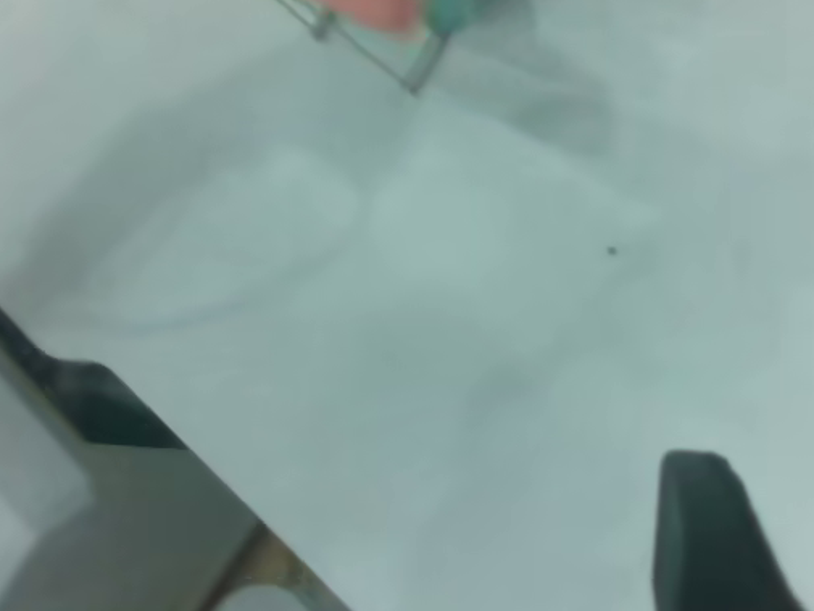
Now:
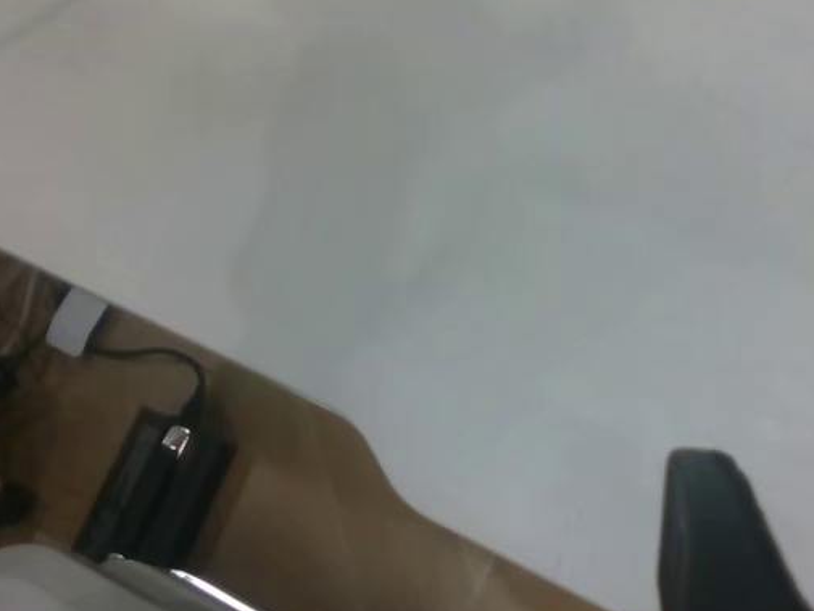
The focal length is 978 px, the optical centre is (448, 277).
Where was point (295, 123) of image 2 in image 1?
[452, 398]
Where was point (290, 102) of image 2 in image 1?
[451, 374]
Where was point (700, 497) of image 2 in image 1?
on the gripper
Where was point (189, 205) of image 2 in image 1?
[353, 463]
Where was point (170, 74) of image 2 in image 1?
[353, 324]
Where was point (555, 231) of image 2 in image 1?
hidden
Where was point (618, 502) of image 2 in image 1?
out of view
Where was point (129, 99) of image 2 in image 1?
[318, 343]
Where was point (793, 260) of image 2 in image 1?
out of view
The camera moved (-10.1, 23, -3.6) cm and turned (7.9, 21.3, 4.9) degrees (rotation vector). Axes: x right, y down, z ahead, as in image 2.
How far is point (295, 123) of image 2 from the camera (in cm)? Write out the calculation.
In image 1: (452, 398)
Lens distortion: small
Corrected for the turn = (452, 398) rotated by (-7.9, -21.3, -4.9) degrees = (84, 569)
Shift in y = 569 − 123 = 446 px
Pixels from centre = 569 − 277 = 292 px
Depth = (focal length × move down − pixels from centre × move ahead) / shift = (978 × 23 − 292 × (-3.6)) / 446 = (22494 − (-1051.2)) / 446 = 23545.2 / 446 = 52.8 cm
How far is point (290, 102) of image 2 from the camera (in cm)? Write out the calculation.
In image 1: (451, 374)
Lens distortion: small
Corrected for the turn = (451, 374) rotated by (-7.9, -21.3, -4.9) degrees = (81, 542)
Shift in y = 542 − 102 = 440 px
Pixels from centre = 542 − 277 = 265 px
Depth = (focal length × move down − pixels from centre × move ahead) / shift = (978 × 23 − 265 × (-3.6)) / 440 = (22494 − (-954)) / 440 = 23448 / 440 = 53.3 cm
